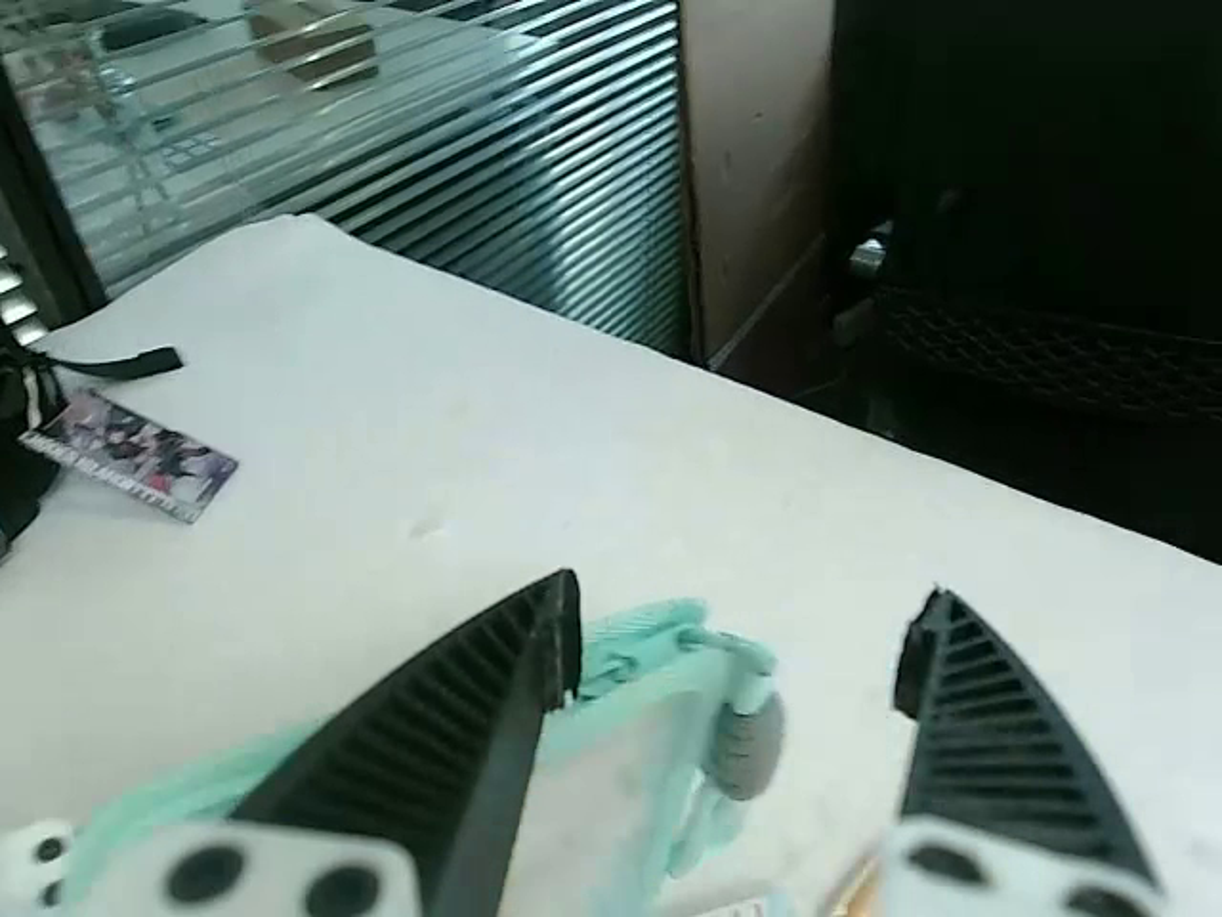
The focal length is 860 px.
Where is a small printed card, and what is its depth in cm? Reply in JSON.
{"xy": [134, 461], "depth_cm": 48.3}
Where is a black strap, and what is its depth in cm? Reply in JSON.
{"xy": [105, 365], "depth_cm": 55.8}
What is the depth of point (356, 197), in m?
0.82
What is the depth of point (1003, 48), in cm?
61.5
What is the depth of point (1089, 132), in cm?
62.3
